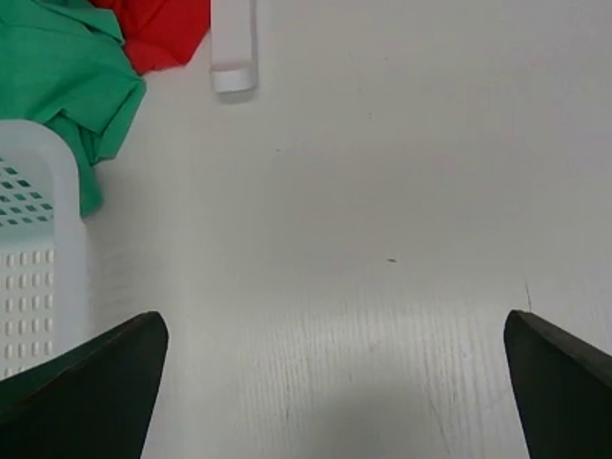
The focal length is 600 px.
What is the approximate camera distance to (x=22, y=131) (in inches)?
13.06

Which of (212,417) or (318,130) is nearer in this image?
(212,417)

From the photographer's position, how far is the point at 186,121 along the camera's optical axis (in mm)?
440

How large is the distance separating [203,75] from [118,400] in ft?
1.181

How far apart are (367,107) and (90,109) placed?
19.3 centimetres

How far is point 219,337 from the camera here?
39.7 cm

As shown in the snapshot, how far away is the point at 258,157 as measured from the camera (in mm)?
426

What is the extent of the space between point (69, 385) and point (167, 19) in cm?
39.4

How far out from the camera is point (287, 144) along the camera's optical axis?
0.426 meters

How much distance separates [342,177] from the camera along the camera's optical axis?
41.6 centimetres

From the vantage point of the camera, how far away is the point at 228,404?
1.265ft

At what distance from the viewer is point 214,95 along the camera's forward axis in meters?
0.443

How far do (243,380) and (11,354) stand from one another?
0.523 ft

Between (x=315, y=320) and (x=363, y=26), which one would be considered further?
(x=363, y=26)

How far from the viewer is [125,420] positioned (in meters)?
0.125

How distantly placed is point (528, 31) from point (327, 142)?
0.550ft

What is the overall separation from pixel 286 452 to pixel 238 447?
0.101 feet

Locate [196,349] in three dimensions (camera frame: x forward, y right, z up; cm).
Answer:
(39.7, -7.3, -8.0)

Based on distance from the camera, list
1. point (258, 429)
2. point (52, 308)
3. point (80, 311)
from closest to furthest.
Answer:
point (80, 311) → point (258, 429) → point (52, 308)

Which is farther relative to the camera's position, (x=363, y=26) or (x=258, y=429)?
(x=363, y=26)

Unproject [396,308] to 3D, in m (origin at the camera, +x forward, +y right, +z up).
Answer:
(0.389, 0.059, -0.052)

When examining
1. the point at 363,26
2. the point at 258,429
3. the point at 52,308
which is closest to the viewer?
the point at 258,429

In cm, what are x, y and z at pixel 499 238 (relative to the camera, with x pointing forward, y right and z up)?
(39.3, 13.0, -0.6)
